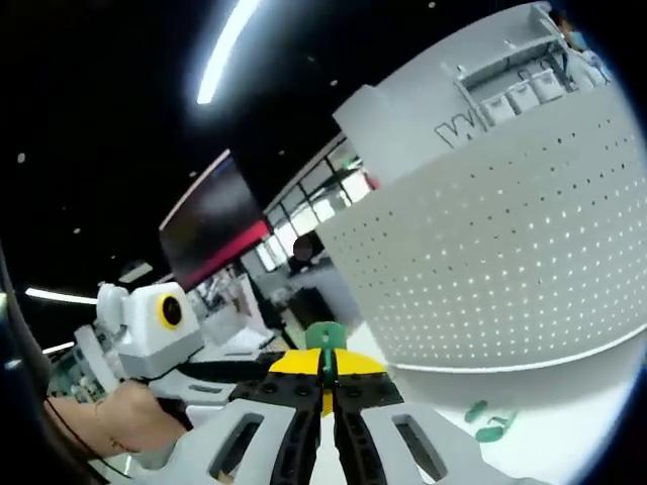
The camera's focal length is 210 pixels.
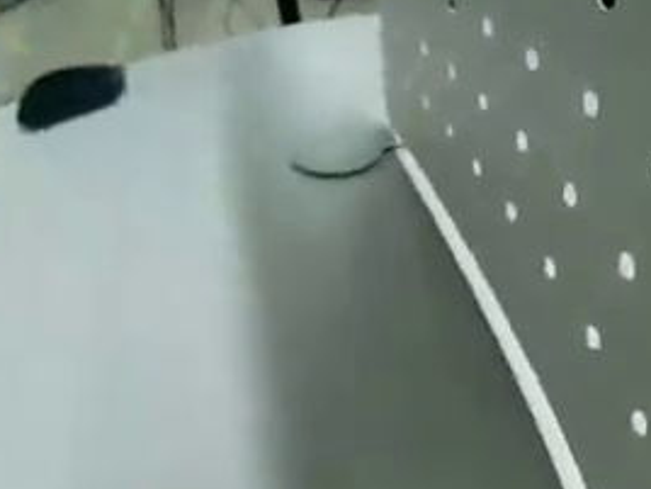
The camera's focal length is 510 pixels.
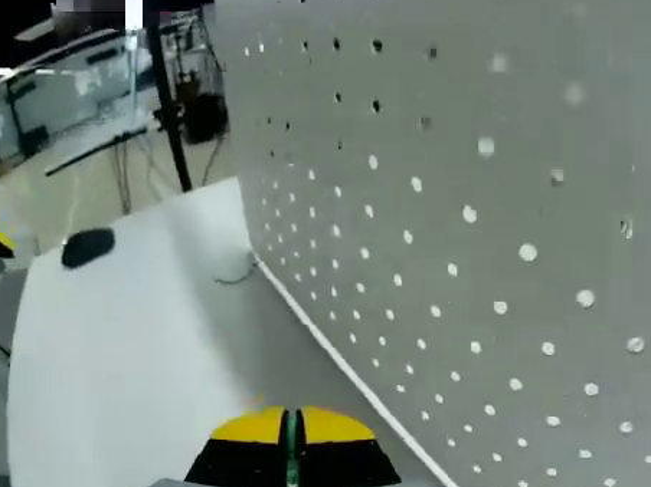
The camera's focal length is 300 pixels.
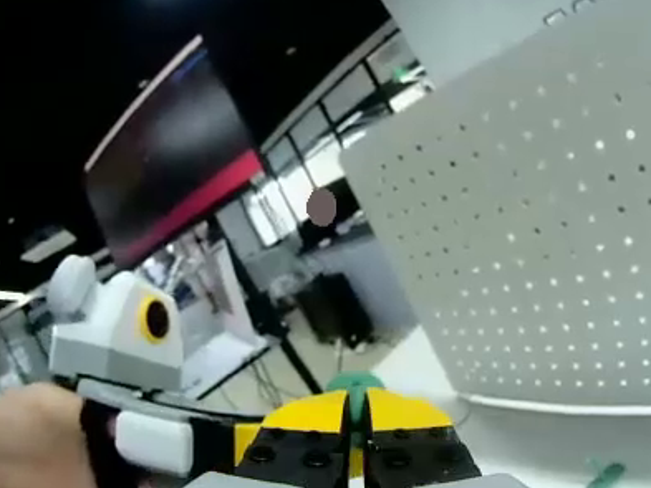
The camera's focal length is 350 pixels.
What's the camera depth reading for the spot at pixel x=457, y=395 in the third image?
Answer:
Roughly 13.4 cm.
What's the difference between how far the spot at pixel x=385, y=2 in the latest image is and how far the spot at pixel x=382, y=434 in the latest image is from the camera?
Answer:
I'd say 243.9 cm.
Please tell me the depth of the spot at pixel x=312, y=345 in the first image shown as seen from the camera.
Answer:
Close to 11.9 cm.
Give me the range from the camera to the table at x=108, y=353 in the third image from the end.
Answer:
Looks like 19.1 cm.
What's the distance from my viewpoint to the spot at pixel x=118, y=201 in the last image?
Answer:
Roughly 81.3 cm.
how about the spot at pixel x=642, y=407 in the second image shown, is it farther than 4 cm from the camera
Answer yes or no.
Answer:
Yes.
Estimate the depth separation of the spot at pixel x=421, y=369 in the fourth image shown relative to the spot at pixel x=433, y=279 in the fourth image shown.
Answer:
The gap is 19.2 cm.
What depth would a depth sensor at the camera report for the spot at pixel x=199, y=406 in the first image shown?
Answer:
8.5 cm, roughly.
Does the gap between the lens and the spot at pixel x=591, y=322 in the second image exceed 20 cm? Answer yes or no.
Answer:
No.
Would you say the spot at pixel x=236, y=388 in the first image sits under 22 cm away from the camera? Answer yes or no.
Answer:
Yes.
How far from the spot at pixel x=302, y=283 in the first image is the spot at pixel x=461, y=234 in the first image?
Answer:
They're about 265.5 cm apart.
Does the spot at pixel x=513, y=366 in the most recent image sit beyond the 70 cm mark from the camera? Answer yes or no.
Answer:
No.
